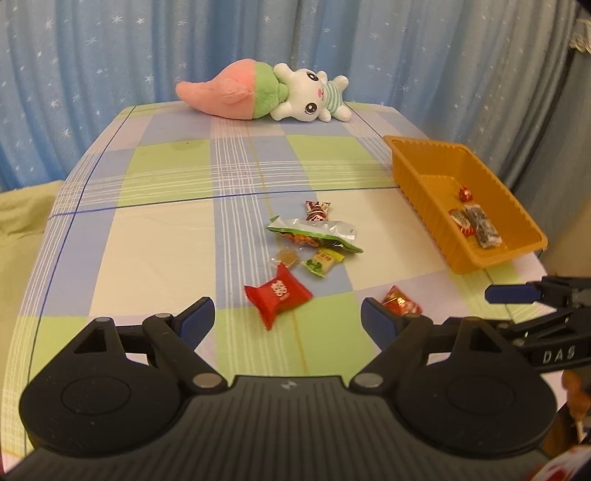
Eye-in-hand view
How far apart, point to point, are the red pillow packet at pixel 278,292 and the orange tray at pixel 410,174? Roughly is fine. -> The 3D distance between the red pillow packet at pixel 278,292 and the orange tray at pixel 410,174 comes to 27 centimeters.
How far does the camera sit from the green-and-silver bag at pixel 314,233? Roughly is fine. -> The estimated depth of the green-and-silver bag at pixel 314,233 from the camera is 31 centimeters.
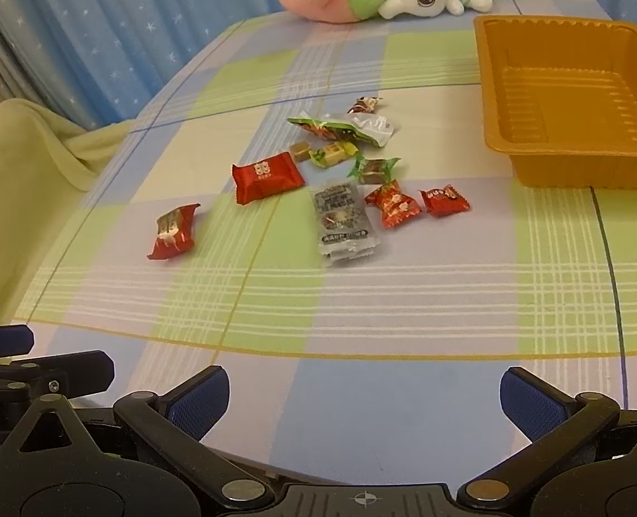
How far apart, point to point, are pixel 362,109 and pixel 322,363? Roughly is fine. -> The 3D distance between pixel 362,109 and pixel 322,363 comes to 29 centimeters.
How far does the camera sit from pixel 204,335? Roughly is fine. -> The estimated depth of pixel 204,335 from the camera is 33 centimeters.
